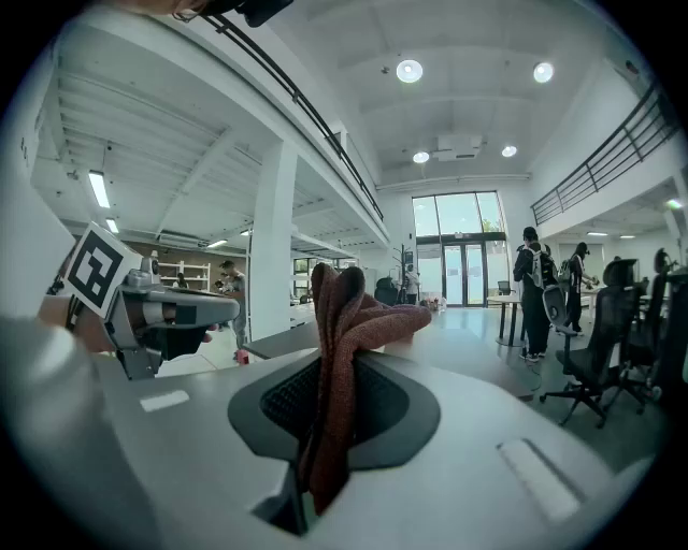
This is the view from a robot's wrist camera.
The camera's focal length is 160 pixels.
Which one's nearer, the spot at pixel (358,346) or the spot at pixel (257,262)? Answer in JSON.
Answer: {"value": "spot at pixel (358,346)"}
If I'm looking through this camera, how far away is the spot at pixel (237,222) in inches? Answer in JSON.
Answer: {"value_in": 140.6}
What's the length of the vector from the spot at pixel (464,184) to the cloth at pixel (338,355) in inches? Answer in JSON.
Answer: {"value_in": 309.5}
